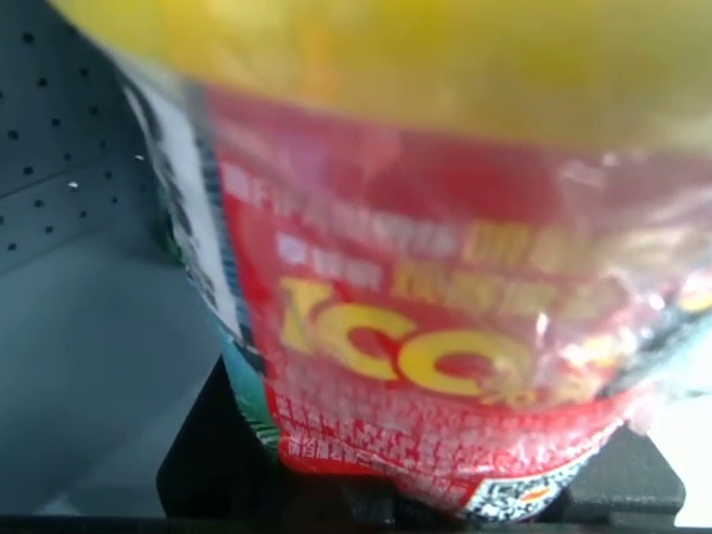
From the look of it, pixel (48, 340) is 12 inches from the camera.
From the look of it, pixel (120, 420) is 11 inches from the camera.
From the look of it, pixel (18, 393) is 11 inches from the camera.
From the look of it, pixel (162, 230) is 15 inches from the camera.
